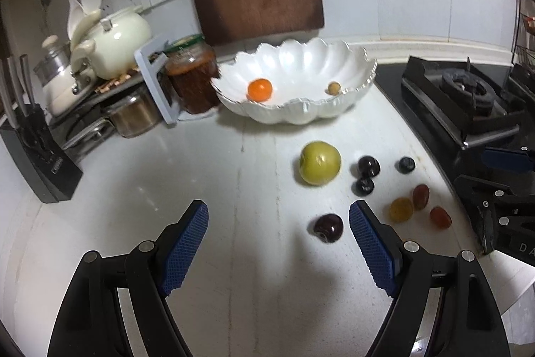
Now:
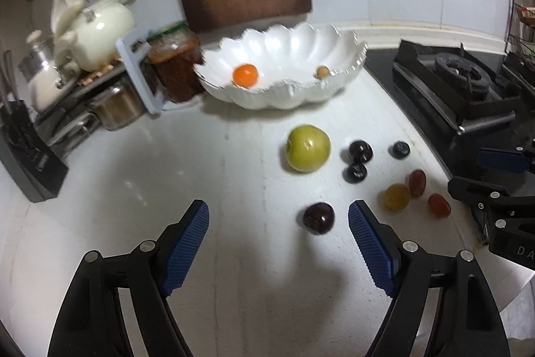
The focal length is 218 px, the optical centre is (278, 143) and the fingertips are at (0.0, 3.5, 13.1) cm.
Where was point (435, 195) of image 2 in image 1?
[437, 208]
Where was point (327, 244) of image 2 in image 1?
[335, 252]
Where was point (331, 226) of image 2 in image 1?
[340, 236]
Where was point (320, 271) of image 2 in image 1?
[327, 276]
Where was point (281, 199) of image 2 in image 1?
[294, 210]
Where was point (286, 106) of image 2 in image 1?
[299, 121]
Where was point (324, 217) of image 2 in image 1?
[333, 227]
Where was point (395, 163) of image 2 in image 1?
[400, 177]
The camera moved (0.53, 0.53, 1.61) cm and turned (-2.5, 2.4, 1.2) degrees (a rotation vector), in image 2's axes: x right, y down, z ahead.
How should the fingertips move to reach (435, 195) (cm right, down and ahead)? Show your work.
Same point in image 1: (437, 208)
Lens distortion: too large to triangulate
Estimated depth ≈ 16.9 cm
Right of the camera ≈ 15.5 cm
Down from the camera ≈ 5.1 cm
Offset = (right, down, depth) − fingertips = (15.5, 5.1, 16.9) − (0.0, 3.5, 13.1) = (15.5, 1.6, 3.8) cm
If I closed now, would that point be between the fingertips? no
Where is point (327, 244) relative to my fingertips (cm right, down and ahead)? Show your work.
Same point in image 1: (335, 252)
Lens distortion: too large to triangulate
Estimated depth ≈ 17.3 cm
Right of the camera ≈ 4.3 cm
Down from the camera ≈ 8.8 cm
Offset = (right, down, depth) − fingertips = (4.3, 8.8, 17.3) − (0.0, 3.5, 13.1) = (4.3, 5.3, 4.2) cm
If I closed now, would that point be between the fingertips? no
